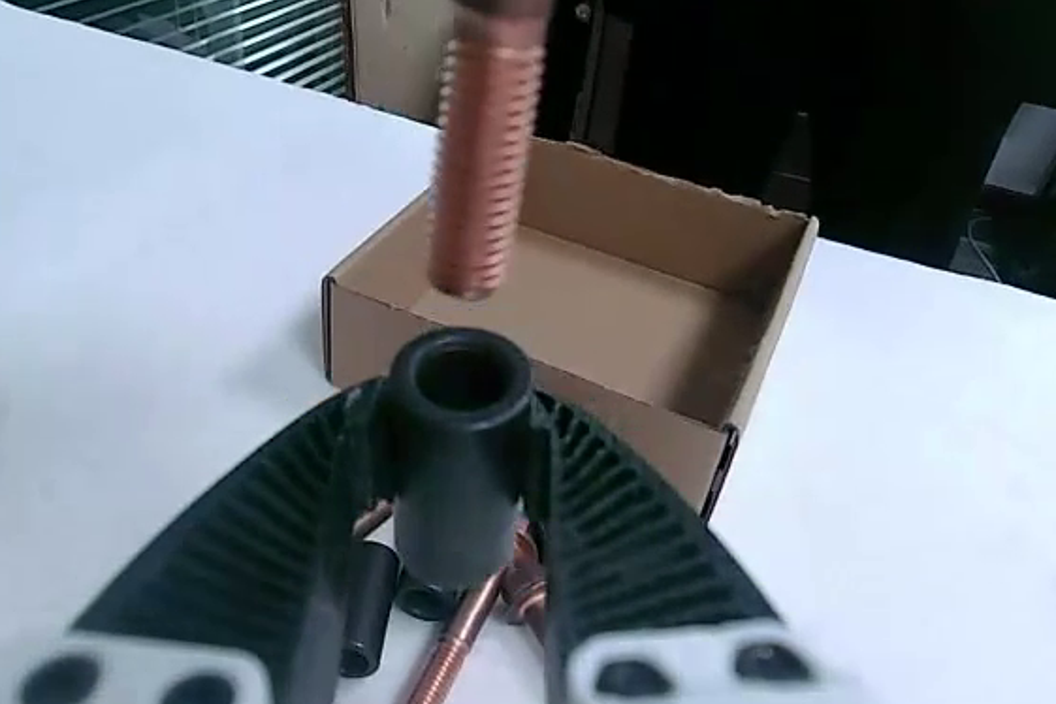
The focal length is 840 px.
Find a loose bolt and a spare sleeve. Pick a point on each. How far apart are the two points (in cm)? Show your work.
Loose bolt: at (437, 682), depth ≈ 23.3 cm
Spare sleeve: at (362, 629), depth ≈ 23.5 cm
Difference across the image ≈ 2.5 cm
Depth difference = 23.5 − 23.3 = 0.2 cm
Total distance = √(difference across the image² + depth difference²) = √(2.5² + 0.2²) = 2.5 cm
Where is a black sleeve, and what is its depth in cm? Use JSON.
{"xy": [458, 496], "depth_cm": 12.3}
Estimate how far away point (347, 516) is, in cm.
11.0
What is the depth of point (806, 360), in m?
0.371
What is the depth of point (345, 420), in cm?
12.0
